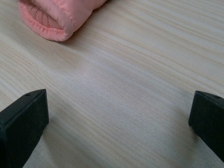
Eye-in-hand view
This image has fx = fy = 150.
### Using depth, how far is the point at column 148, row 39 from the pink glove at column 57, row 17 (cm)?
Approx. 7.6 centimetres

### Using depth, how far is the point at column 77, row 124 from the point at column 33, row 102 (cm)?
Approx. 3.9 centimetres

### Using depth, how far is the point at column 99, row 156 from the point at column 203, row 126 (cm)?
Approx. 5.8 centimetres

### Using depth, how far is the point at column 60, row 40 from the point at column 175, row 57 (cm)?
Approx. 9.4 centimetres

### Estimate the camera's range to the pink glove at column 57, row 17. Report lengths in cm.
Approx. 10.4 centimetres

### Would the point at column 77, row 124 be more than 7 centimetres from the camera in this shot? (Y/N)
Y

